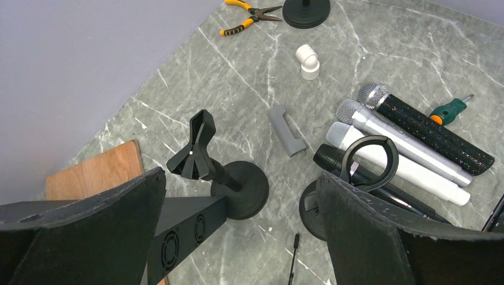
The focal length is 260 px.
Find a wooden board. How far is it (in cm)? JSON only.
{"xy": [109, 169], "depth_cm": 54.2}
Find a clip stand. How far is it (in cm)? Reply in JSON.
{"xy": [240, 184], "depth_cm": 46.3}
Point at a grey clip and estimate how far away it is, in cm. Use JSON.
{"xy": [293, 143], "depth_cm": 47.9}
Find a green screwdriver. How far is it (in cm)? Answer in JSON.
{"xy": [443, 115], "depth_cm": 43.4}
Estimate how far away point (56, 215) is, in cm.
8.0
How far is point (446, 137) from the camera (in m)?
0.42
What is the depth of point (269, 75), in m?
0.56
